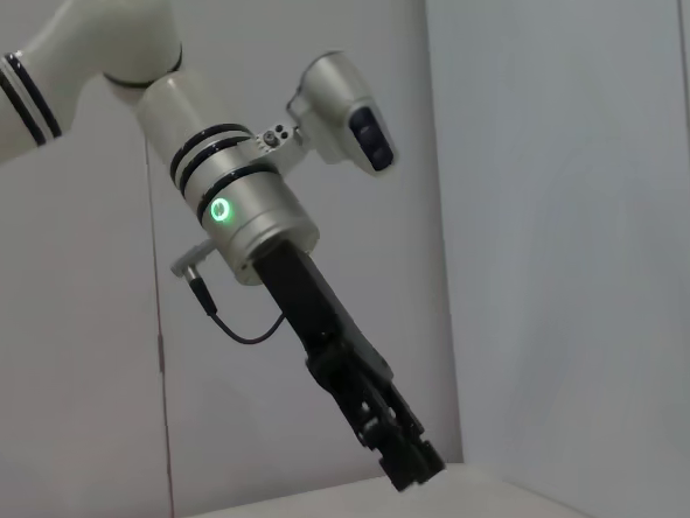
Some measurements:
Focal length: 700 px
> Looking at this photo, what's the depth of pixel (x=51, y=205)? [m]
Looks like 0.774 m.
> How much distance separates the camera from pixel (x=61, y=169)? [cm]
That's 77.9 cm.
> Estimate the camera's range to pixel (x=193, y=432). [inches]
Roughly 32.0 in.
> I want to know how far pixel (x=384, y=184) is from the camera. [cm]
Roughly 89.8 cm from the viewpoint.
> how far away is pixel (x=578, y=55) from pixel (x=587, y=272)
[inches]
~7.7 in
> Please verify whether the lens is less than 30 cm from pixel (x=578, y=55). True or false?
false
